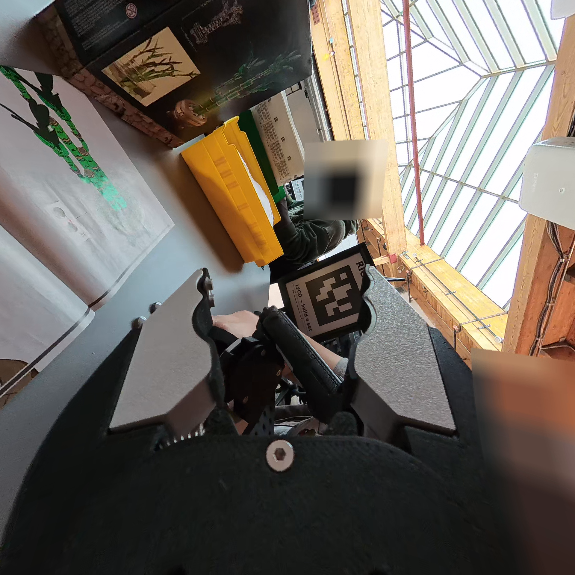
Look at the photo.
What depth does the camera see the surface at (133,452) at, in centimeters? 5.4
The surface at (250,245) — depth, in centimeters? 56.8
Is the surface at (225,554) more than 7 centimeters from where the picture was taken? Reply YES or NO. NO.
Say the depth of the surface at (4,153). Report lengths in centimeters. 16.9
